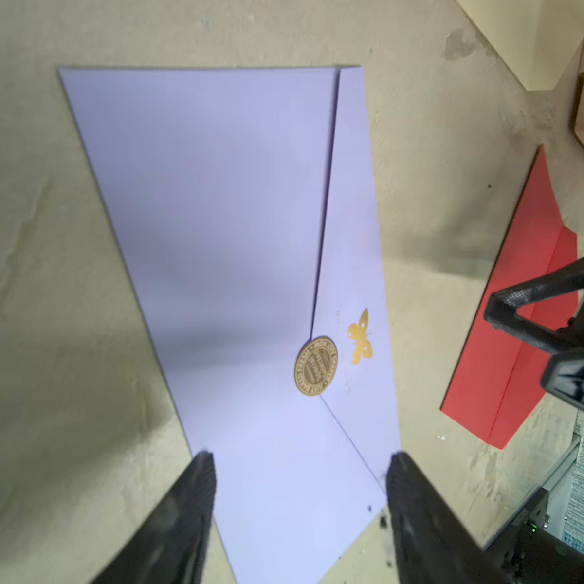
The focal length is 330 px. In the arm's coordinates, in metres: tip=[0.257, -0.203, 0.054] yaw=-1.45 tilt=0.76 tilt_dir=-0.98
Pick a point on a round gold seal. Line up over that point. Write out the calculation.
Round gold seal: at (316, 363)
Spot straight below the gripper: (240, 412)
Error right in the image ≈ 0.037 m
Error up in the image ≈ 0.010 m
Image right, in the arm's axes = (cos(yaw), sin(yaw)) = (cos(-1.45), sin(-1.45)) = (0.121, -0.993)
Image up, in the arm's axes = (-sin(yaw), cos(yaw)) = (0.993, 0.121)
Move = error right × image right + error up × image up = 0.037 × (0.121, -0.993) + 0.010 × (0.993, 0.121) = (0.014, -0.036) m
Goal = tip + move = (0.257, -0.203) + (0.014, -0.036) = (0.271, -0.239) m
Distance to move = √(0.014² + (-0.036)²) = 0.039 m
Lined up before the move (within 0.02 m)? 0.039 ≥ 0.02, so no
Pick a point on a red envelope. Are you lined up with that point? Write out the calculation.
Red envelope: at (494, 392)
Spot straight below the gripper: (240, 412)
Error right in the image ≈ 0.245 m
Error up in the image ≈ -0.068 m (measured parallel to the ground, though from here the point appears above the landing spot)
Image right, in the arm's axes = (cos(yaw), sin(yaw)) = (cos(-1.45), sin(-1.45)) = (0.121, -0.993)
Image up, in the arm's axes = (-sin(yaw), cos(yaw)) = (0.993, 0.121)
Move = error right × image right + error up × image up = 0.245 × (0.121, -0.993) + (-0.068) × (0.993, 0.121) = (-0.038, -0.252) m
Goal = tip + move = (0.257, -0.203) + (-0.038, -0.252) = (0.219, -0.455) m
Distance to move = √((-0.038)² + (-0.252)²) = 0.255 m
Lined up (within 0.02 m)? 0.255 ≥ 0.02, so no
